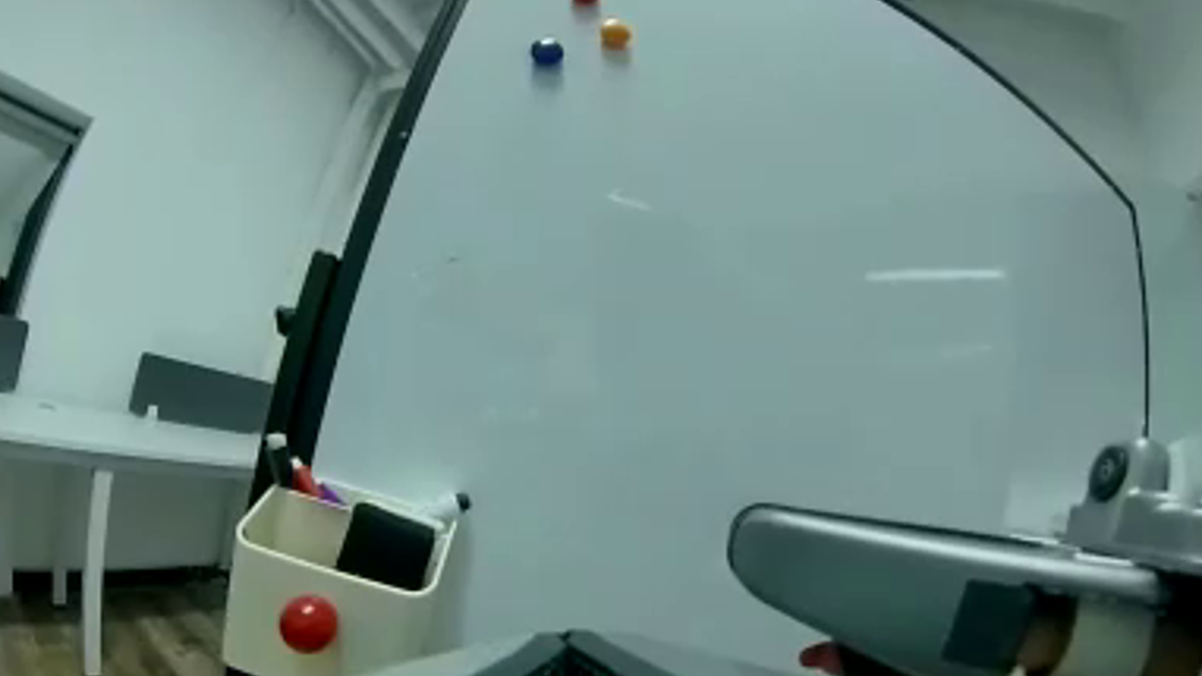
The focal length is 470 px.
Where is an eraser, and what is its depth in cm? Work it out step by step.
Location: (388, 539)
Opposite edges: (346, 534), (431, 560)
Apparent size = sqrt((431 - 346)**2 + (560 - 534)**2) = 89 px
Real size ~ 5.1 cm
Distance from the camera = focal length * real size / apparent size = 470 * 5.1 / 89 = 26.9 cm
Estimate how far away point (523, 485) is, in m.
0.348
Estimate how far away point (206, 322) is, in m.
1.758
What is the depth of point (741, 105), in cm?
38.3
